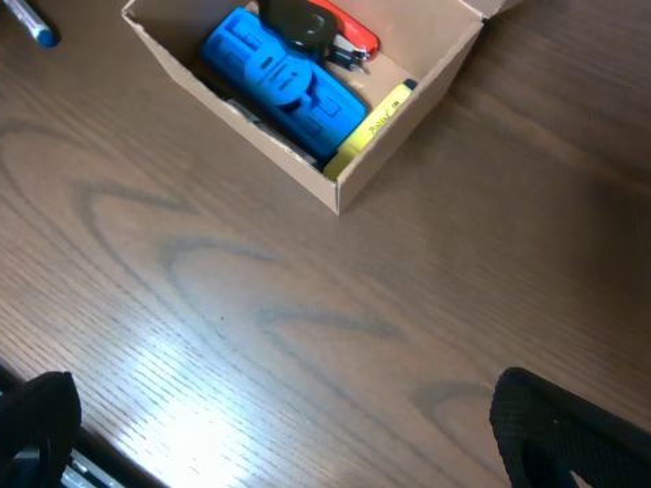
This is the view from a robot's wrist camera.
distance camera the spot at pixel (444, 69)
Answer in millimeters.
It's roughly 274 mm from the lens.
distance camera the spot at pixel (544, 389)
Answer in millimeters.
It's roughly 85 mm from the lens.
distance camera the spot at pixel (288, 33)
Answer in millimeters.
It's roughly 340 mm from the lens.
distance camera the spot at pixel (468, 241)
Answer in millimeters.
It's roughly 355 mm from the lens.
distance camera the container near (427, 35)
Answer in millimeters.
It's roughly 323 mm from the lens.
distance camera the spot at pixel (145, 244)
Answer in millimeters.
It's roughly 361 mm from the lens.
